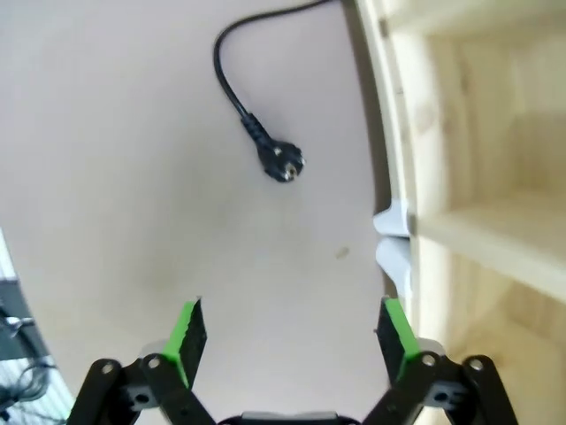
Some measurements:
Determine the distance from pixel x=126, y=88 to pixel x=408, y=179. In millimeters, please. 275 millimeters
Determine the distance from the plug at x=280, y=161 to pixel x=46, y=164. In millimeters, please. 226 millimeters
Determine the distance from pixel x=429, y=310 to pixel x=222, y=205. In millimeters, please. 240 millimeters
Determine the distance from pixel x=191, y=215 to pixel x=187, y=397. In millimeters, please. 230 millimeters
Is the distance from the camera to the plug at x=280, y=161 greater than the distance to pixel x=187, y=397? yes
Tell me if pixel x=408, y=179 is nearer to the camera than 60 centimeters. yes
